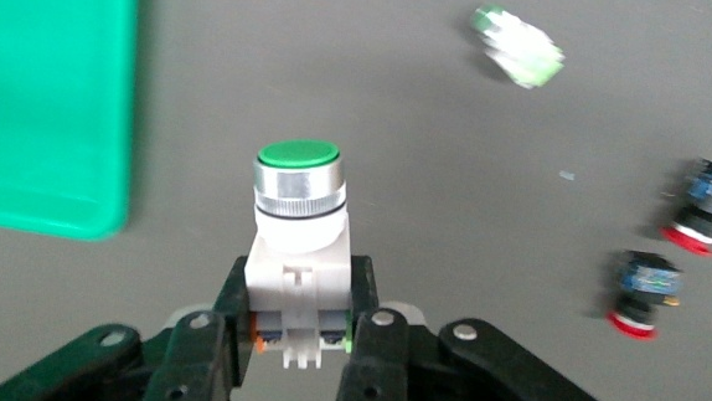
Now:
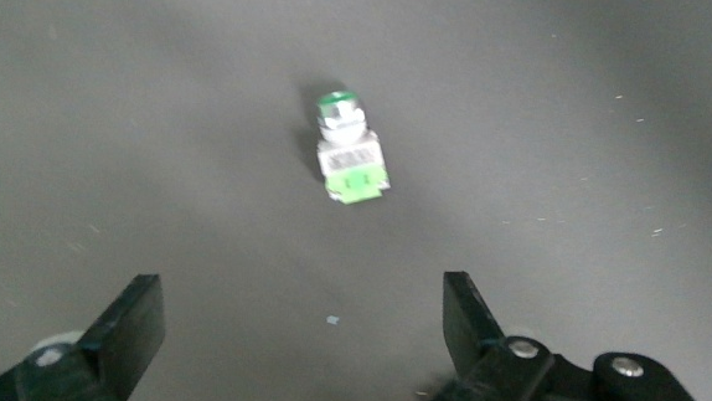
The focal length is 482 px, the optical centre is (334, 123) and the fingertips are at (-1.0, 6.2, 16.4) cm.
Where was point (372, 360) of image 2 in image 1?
[613, 187]
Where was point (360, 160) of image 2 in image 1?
[529, 48]
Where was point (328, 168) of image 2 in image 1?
[511, 66]
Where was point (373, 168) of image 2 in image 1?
[543, 48]
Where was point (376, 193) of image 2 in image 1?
[558, 66]
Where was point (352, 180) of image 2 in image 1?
[532, 65]
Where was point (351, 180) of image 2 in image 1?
[531, 66]
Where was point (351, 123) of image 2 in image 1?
[506, 24]
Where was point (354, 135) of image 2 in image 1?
[515, 33]
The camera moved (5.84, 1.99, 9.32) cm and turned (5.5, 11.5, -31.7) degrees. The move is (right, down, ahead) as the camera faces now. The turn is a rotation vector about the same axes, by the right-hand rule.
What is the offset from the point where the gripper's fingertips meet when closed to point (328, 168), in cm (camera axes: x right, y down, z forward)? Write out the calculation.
In image 1: (511, 66)
Lens distortion: small
Without the rotation = (511, 66) rotated by (-5.5, -11.5, 31.7) degrees = (403, 183)
Parallax in x = 403 - 328 = 75 px
Pixels from centre = 403 - 334 = 69 px
Depth = (focal length · move right - pixels from centre · move ahead) / parallax = (482 · 5.84 - 69 · 9.32) / 75 = (2814.88 - 643.08) / 75 = 2171.8 / 75 = 29.0 cm
Right of the camera = (x - centre x) · depth / focal length = (328 - 334) · 29.0 / 482 = -0.4 cm
Down from the camera = (y - centre y) · depth / focal length = (168 - 123) · 29.0 / 482 = 2.7 cm
Offset = (right, down, depth) - fingertips = (-0.4, 2.7, 29.0) - (-1.0, 6.2, 16.4) = (0.6, -3.5, 12.6) cm
Between the fingers? no
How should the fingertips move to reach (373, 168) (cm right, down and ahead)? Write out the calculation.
In image 1: (543, 48)
Lens distortion: small
Without the rotation = (543, 48) rotated by (-5.5, -11.5, 31.7) degrees = (436, 184)
Parallax in x = 436 - 373 = 63 px
Pixels from centre = 436 - 334 = 102 px
Depth = (focal length · move right - pixels from centre · move ahead) / parallax = (482 · 5.84 - 102 · 9.32) / 63 = (2814.88 - 950.64) / 63 = 1864.24 / 63 = 29.6 cm
Right of the camera = (x - centre x) · depth / focal length = (373 - 334) · 29.6 / 482 = 2.4 cm
Down from the camera = (y - centre y) · depth / focal length = (168 - 123) · 29.6 / 482 = 2.8 cm
Offset = (right, down, depth) - fingertips = (2.4, 2.8, 29.6) - (-1.0, 6.2, 16.4) = (3.4, -3.4, 13.2) cm
Between the fingers? no
